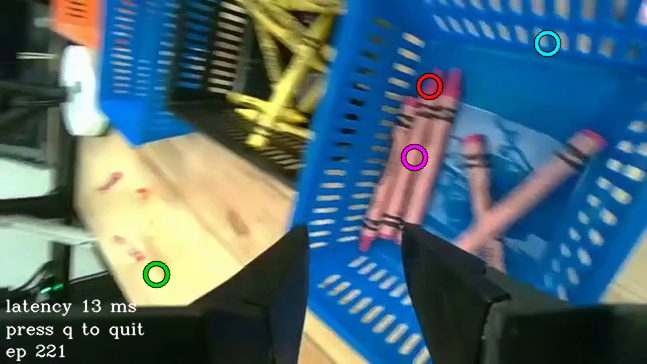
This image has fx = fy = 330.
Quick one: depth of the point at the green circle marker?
40.3 centimetres

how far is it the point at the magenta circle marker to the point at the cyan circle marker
7.0 centimetres

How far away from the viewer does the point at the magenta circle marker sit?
16.5 centimetres

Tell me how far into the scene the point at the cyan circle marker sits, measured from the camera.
12.5 centimetres

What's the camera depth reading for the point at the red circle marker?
16.4 centimetres

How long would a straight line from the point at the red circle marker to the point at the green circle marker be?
39.2 centimetres

